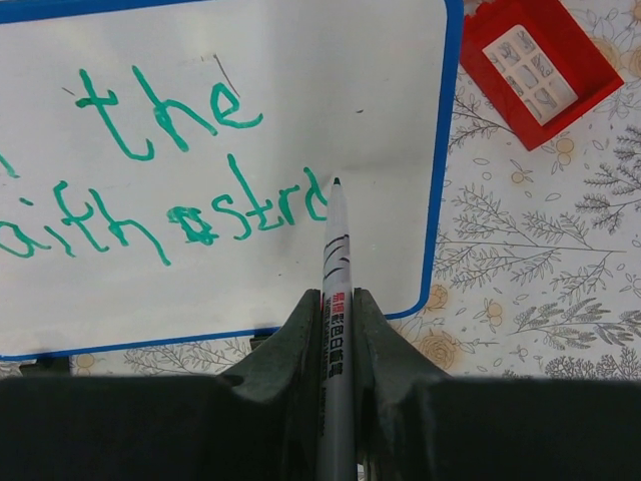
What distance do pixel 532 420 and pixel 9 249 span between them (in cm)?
25.9

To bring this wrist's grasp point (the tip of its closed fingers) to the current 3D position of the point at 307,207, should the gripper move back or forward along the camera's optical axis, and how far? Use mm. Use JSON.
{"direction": "forward", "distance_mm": 66}

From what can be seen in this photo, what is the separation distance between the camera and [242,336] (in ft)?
1.033

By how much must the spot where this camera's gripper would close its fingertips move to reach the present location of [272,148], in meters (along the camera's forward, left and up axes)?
(0.040, 0.026, 0.060)

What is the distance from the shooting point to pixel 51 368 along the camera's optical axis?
0.982 ft

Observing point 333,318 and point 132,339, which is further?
point 132,339

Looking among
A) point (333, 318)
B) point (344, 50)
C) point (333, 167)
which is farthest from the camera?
point (333, 167)

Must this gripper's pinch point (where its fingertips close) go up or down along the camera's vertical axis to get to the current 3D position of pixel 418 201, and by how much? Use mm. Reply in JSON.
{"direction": "up", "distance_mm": 39}

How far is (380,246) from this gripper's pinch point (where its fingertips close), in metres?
0.096

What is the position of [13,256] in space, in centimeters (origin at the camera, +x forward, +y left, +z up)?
(22.7, 15.7, -0.8)

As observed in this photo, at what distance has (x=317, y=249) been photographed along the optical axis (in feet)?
0.780

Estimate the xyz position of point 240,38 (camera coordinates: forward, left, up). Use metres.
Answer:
(0.155, 0.028, 0.071)

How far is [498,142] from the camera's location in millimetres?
311

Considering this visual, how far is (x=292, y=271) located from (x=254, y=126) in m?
0.095

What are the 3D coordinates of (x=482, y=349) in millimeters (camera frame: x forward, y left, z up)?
(305, -116, -78)

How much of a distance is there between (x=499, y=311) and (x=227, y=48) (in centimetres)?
25.0

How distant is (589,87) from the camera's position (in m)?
0.300

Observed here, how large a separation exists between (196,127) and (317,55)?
5.7 cm

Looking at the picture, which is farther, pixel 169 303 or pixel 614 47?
pixel 614 47

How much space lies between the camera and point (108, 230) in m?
0.219

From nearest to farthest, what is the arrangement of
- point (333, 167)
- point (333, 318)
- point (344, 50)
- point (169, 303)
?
point (333, 318) → point (344, 50) → point (333, 167) → point (169, 303)

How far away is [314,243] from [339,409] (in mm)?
141

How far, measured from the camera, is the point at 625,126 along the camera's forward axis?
12.03 inches

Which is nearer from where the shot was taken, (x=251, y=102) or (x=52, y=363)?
(x=251, y=102)

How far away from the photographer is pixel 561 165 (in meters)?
0.308

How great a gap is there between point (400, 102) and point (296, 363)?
12.8 centimetres

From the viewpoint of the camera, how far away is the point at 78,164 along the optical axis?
7.45 inches
